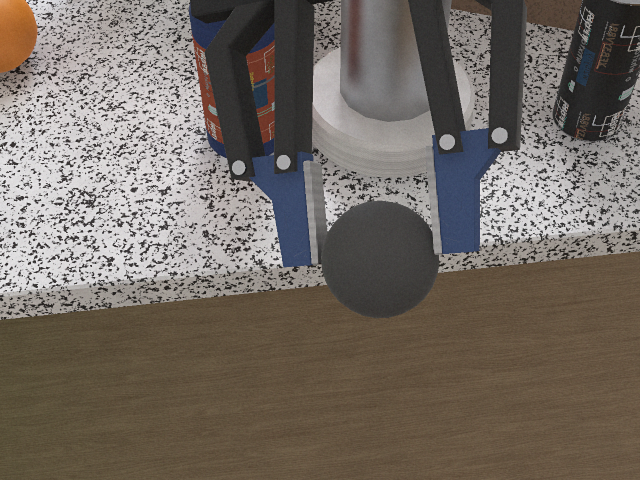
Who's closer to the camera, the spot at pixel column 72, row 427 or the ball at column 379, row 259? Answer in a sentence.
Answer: Out of the spot at pixel column 72, row 427 and the ball at column 379, row 259, closest to the camera is the ball at column 379, row 259.
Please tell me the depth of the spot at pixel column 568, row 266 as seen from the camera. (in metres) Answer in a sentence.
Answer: The distance from the camera to the spot at pixel column 568, row 266 is 1.74 m.
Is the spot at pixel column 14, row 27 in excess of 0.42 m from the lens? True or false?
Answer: true
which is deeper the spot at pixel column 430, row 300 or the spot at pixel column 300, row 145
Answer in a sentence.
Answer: In this photo, of the spot at pixel column 430, row 300 and the spot at pixel column 300, row 145, the more distant one is the spot at pixel column 430, row 300.
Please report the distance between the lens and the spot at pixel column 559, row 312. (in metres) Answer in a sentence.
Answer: From where the picture was taken, the spot at pixel column 559, row 312 is about 1.67 m away.
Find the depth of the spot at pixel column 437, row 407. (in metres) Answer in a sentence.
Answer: The estimated depth of the spot at pixel column 437, row 407 from the camera is 1.54 m.
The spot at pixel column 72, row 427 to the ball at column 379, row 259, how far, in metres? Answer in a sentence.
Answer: Going straight from the spot at pixel column 72, row 427 to the ball at column 379, row 259 covers 1.39 m.
